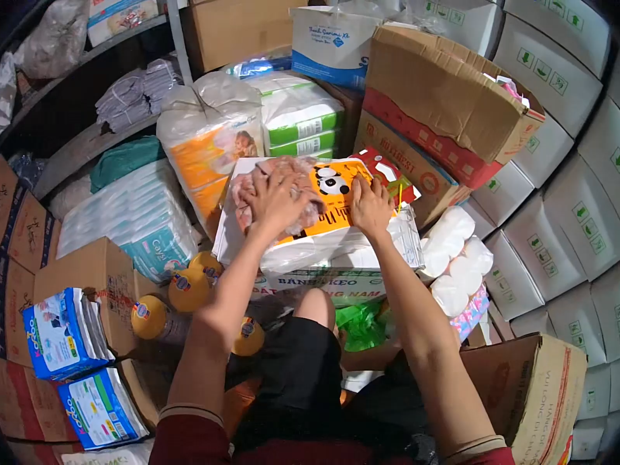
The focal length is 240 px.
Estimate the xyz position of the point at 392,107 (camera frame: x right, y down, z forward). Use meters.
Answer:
(0.230, -0.348, 0.572)

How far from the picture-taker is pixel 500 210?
0.80 metres

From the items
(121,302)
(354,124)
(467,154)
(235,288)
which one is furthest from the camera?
(354,124)

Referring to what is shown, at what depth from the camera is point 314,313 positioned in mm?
480

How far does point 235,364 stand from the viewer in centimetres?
71.4

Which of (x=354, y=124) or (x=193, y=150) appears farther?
(x=354, y=124)

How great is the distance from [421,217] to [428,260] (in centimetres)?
16.7

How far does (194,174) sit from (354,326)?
30.21 inches

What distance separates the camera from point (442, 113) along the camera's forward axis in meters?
0.44

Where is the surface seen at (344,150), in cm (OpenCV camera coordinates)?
(14.0, -33.3, 91.9)

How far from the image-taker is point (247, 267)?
1.129 feet

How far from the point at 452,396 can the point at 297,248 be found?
13.71 inches

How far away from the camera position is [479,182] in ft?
1.63

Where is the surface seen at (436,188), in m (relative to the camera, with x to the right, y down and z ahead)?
(0.355, -0.123, 0.592)

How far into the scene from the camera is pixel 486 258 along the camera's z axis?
607mm

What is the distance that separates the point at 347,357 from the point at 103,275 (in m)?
0.89

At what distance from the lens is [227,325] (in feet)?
0.98

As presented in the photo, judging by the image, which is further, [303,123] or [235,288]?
[303,123]

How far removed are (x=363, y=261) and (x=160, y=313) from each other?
0.56 meters

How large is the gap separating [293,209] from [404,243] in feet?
1.01

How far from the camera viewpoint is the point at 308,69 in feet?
2.54

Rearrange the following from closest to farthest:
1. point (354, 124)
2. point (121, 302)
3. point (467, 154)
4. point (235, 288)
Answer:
point (235, 288) → point (467, 154) → point (121, 302) → point (354, 124)
